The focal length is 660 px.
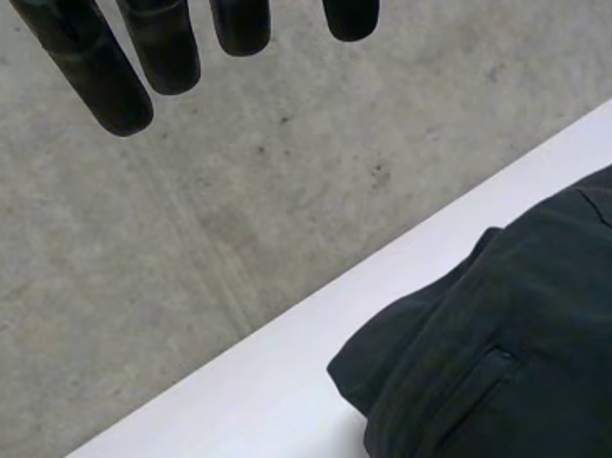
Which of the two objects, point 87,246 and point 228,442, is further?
point 87,246

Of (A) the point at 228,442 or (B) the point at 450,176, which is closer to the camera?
(A) the point at 228,442

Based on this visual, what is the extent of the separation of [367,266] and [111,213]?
253mm

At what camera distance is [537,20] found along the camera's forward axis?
0.819 m

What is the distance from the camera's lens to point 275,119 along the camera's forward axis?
0.673 meters

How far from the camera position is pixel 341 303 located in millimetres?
611

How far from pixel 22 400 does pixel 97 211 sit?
0.175 m

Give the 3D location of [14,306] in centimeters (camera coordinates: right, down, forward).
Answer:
(-24.5, 6.7, 57.2)

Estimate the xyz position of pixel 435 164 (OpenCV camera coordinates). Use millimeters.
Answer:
(150, -74, 756)

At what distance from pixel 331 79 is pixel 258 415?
0.373 meters

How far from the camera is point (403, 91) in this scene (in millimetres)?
736

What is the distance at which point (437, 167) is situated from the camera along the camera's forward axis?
756 millimetres

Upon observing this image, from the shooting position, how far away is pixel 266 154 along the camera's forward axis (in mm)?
668

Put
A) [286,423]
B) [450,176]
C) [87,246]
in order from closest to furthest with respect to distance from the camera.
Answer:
[286,423], [87,246], [450,176]

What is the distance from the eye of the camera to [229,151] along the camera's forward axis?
0.653m

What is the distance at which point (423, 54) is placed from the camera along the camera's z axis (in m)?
0.747

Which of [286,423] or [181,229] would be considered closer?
[286,423]

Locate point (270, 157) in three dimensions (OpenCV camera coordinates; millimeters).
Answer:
(-34, -70, 670)

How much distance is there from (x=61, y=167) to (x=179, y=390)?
21.9 centimetres

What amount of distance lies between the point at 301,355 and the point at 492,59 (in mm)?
458

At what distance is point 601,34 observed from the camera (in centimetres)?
86.9

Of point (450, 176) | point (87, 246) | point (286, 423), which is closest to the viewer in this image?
point (286, 423)

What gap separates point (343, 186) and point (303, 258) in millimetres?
89
